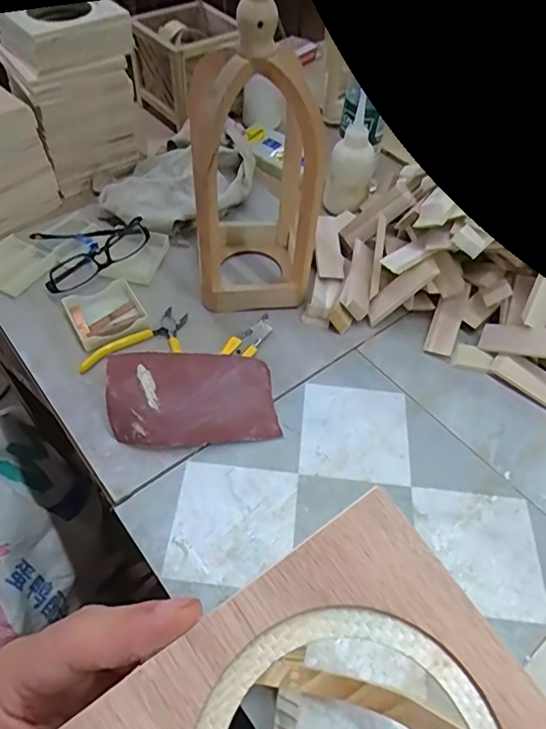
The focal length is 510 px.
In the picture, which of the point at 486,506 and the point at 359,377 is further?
the point at 359,377

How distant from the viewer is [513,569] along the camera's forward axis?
431 mm

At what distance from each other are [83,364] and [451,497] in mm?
381

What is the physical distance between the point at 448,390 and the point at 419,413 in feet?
0.151

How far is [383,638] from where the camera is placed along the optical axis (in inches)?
6.41

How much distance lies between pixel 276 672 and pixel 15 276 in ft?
1.634

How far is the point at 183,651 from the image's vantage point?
0.157 metres

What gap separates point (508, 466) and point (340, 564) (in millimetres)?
382

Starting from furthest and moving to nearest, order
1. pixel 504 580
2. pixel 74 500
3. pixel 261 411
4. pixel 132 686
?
pixel 74 500
pixel 261 411
pixel 504 580
pixel 132 686

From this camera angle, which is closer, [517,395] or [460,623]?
[460,623]

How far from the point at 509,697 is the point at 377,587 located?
49mm

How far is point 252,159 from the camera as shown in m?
0.713

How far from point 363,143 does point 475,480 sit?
0.434 m

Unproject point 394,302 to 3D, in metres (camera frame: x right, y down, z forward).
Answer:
(0.134, -0.069, 0.567)

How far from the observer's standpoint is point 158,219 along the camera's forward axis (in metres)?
0.626

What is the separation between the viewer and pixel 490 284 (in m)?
0.568

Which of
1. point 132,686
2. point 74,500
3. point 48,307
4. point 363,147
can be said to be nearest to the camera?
point 132,686

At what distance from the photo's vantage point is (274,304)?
58.3cm

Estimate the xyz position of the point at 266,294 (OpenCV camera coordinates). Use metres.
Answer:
(-0.008, -0.078, 0.578)

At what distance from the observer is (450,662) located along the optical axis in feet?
0.529

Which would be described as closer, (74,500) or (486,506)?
(486,506)

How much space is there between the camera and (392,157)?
81.1 centimetres

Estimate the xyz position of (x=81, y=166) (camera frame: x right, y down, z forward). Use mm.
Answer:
(-260, -267, 695)
